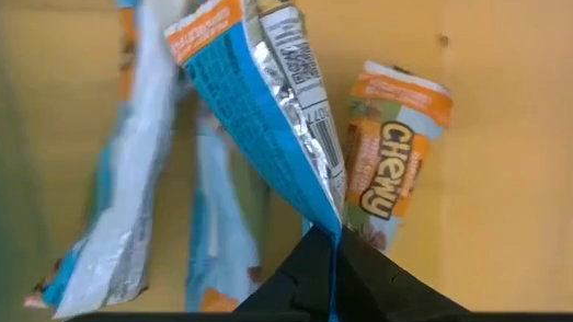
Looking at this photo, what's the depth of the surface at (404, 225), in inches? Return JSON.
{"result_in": 5.9}
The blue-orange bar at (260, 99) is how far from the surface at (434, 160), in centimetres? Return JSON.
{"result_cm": 9.0}
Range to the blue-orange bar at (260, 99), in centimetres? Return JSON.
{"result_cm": 9.1}
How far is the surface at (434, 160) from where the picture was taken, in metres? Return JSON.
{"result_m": 0.147}
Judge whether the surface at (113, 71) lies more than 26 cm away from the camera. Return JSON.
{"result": false}
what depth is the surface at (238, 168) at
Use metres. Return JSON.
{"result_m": 0.115}
